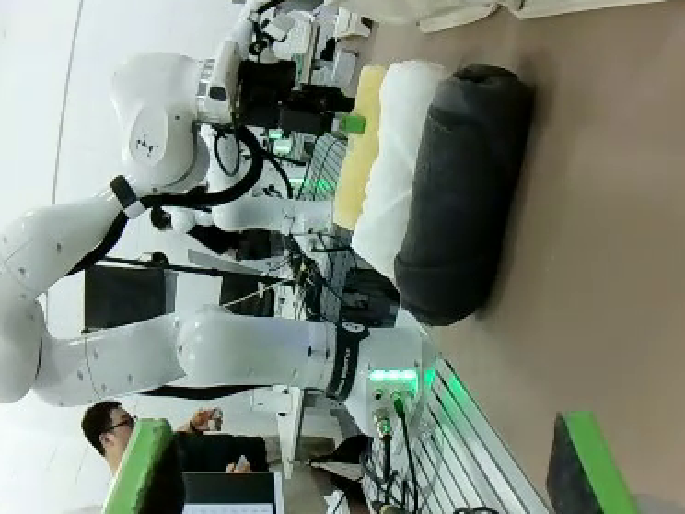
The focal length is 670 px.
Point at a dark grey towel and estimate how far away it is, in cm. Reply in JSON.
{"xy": [479, 115], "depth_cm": 48.6}
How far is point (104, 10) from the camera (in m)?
3.832
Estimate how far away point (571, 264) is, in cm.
43.1
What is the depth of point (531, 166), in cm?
50.9
